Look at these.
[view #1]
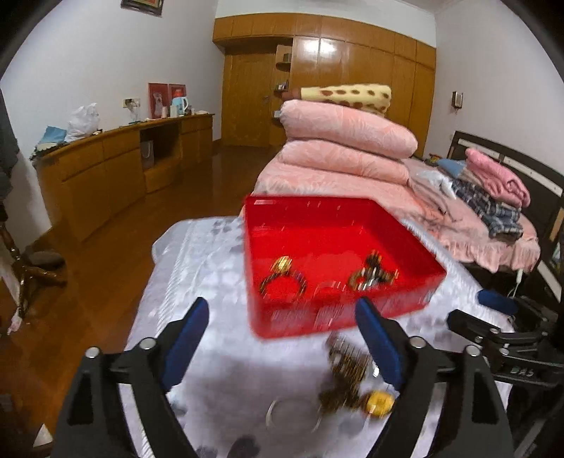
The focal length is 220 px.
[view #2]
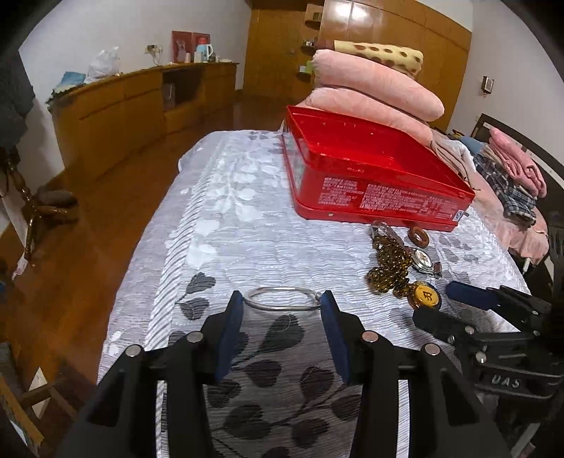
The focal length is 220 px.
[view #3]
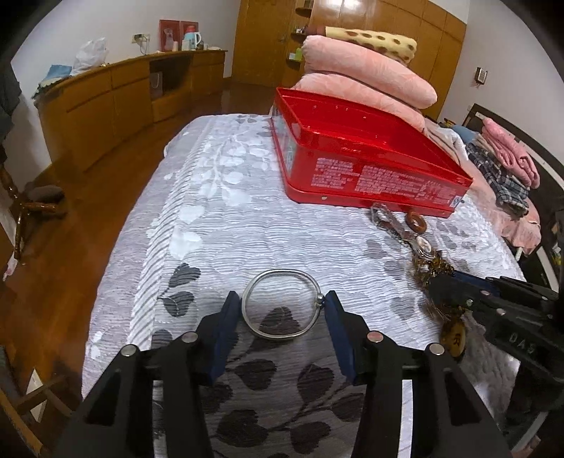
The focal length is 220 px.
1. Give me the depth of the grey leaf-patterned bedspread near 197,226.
6.2 in
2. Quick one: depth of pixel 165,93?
54.3 in
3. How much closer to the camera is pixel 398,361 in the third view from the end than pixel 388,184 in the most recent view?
5.0 in
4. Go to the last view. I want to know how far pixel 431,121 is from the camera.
62.2 in
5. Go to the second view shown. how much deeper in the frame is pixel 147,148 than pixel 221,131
38.2 in
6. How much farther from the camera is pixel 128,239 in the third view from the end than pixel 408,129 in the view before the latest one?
12.8 in
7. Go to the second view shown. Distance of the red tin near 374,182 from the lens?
7.2 in
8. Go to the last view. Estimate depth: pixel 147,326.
3.9 in
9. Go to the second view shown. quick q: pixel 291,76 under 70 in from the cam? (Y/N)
N
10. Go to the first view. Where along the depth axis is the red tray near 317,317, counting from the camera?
7.7 in
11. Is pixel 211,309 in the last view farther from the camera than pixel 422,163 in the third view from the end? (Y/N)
N
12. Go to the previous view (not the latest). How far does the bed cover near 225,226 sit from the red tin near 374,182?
5.6 in
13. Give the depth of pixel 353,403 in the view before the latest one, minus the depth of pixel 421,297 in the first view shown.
-5.0 in
